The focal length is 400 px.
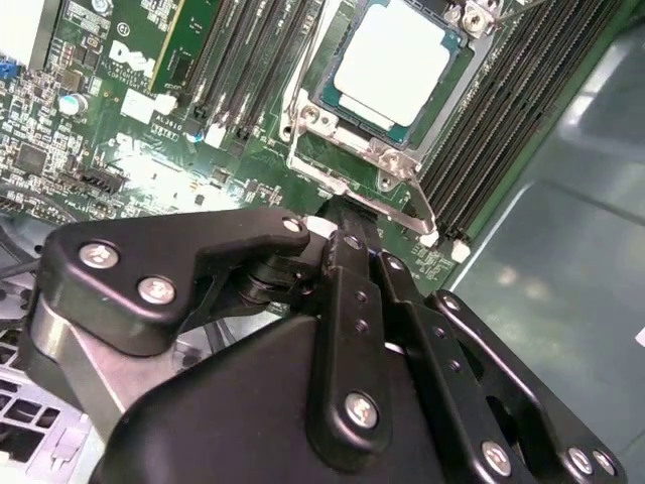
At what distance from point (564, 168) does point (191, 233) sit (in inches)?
7.03

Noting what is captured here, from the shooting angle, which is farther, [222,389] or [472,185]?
[472,185]

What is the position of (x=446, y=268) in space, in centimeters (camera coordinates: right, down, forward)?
(7.3, 1.7, 23.1)

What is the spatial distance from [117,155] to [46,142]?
32mm

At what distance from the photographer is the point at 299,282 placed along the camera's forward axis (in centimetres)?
11.2

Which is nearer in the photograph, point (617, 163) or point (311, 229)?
point (311, 229)

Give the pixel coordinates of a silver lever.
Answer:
[400, 216]

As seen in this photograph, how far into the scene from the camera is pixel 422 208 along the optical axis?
20.0 cm

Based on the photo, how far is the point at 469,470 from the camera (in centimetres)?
6.3

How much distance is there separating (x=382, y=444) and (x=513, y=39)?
19.5cm

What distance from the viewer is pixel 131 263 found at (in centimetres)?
7.0

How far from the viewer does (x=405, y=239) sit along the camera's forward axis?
0.221 m

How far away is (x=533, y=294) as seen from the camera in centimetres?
17.5

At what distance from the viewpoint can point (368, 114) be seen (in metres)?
0.186

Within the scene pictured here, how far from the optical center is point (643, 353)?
0.413 feet

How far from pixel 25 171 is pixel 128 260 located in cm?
16.3

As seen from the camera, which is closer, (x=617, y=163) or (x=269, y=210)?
(x=269, y=210)

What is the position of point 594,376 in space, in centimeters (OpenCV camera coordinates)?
(9.5, 4.7, 13.7)
